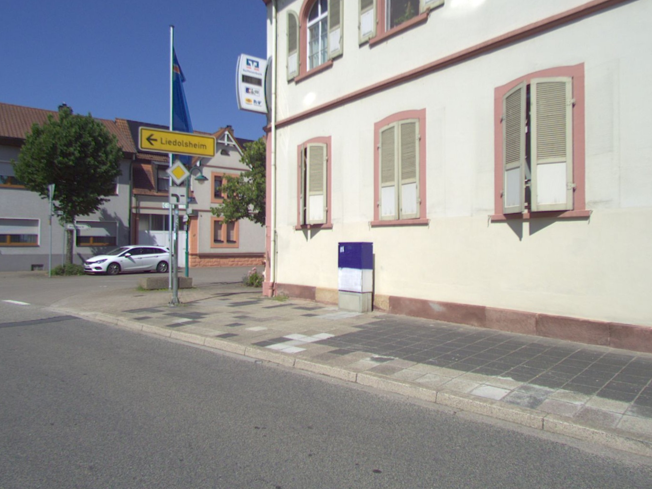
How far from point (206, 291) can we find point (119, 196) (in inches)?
659

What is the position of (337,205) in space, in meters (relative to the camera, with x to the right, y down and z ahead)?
(0.26, -0.86, 10.71)

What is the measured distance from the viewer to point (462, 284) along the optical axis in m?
8.03

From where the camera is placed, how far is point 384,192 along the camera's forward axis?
954cm

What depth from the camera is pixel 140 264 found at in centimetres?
2508

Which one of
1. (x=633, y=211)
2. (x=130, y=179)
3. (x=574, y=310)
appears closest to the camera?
(x=633, y=211)

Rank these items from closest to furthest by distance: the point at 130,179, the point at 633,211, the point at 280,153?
the point at 633,211 → the point at 280,153 → the point at 130,179

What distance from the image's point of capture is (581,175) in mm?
6499

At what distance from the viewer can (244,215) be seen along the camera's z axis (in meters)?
17.6

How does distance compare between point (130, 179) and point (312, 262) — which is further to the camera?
point (130, 179)

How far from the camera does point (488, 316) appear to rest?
7.61 m

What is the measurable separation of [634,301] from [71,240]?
25211 millimetres

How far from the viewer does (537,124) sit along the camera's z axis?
22.1ft

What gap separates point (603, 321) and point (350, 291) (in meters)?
4.60

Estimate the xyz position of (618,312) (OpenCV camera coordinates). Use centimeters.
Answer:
(380, 86, 612)

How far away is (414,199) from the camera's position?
890 cm

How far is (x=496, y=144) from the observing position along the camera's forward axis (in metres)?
7.49

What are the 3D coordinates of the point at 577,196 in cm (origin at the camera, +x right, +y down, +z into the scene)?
(346, -65, 649)

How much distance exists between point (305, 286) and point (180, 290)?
6.03 m

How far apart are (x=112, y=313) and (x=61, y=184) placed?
16.8m

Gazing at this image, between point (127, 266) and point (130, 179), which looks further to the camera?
point (130, 179)

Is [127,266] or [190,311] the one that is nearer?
[190,311]

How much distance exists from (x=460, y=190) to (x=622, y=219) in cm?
258
